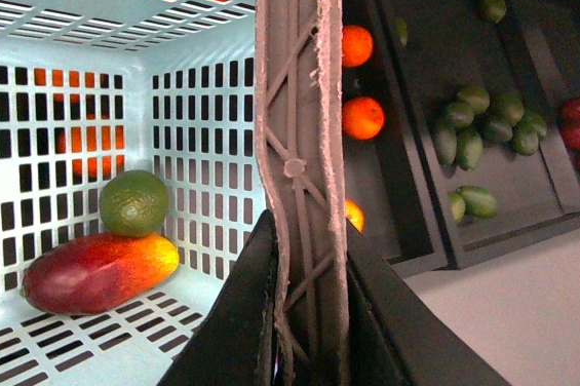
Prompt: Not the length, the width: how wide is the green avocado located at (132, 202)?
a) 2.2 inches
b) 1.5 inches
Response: a

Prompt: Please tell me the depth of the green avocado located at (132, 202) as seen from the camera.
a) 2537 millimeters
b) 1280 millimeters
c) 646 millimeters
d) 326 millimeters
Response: d

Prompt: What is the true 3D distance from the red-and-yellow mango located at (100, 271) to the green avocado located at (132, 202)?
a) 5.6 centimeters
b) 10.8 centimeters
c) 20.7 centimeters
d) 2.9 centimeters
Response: a

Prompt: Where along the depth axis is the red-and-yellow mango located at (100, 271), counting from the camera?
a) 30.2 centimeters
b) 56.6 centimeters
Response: a

